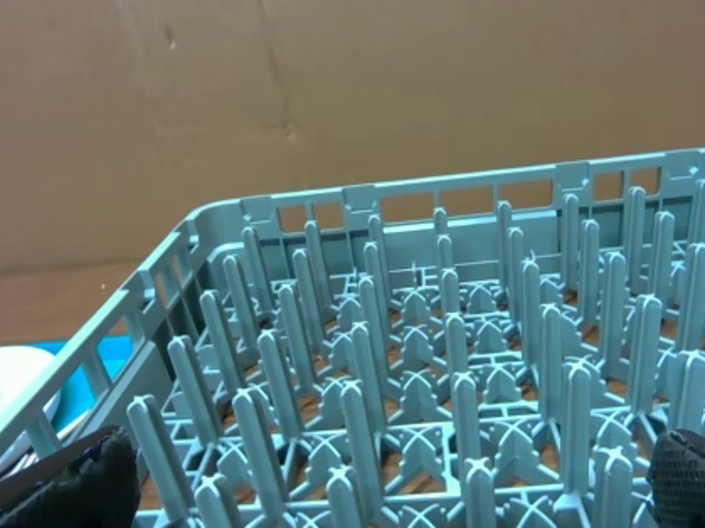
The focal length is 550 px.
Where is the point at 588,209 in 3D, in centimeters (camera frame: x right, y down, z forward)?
(20.5, -4.7, 45.8)

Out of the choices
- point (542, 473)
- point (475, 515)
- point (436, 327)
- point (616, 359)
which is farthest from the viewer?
point (436, 327)

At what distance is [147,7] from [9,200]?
0.962ft

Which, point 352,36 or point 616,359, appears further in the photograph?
point 352,36

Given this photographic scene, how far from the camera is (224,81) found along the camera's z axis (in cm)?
58.1

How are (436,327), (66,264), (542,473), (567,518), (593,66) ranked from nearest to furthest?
(567,518), (542,473), (436,327), (593,66), (66,264)

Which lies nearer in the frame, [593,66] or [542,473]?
[542,473]

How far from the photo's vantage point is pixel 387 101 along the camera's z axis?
57.2 cm

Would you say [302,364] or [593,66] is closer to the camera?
[302,364]

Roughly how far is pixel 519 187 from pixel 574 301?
16.2cm

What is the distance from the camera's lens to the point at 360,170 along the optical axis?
60.8 cm

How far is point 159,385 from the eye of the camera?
388 millimetres

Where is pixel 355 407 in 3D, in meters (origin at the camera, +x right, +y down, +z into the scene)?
(0.002, 0.068, 0.260)

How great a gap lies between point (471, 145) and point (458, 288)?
0.614ft

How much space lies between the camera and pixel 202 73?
0.579 metres

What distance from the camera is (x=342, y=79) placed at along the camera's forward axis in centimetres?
56.7

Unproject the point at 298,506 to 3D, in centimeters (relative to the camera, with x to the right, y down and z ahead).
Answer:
(-2.7, 12.7, 29.0)

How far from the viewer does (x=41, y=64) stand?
593 mm

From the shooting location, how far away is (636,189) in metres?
0.441

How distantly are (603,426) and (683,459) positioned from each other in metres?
0.234

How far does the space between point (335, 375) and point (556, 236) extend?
231mm

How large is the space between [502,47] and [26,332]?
558 millimetres

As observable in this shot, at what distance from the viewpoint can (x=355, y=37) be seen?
547 mm
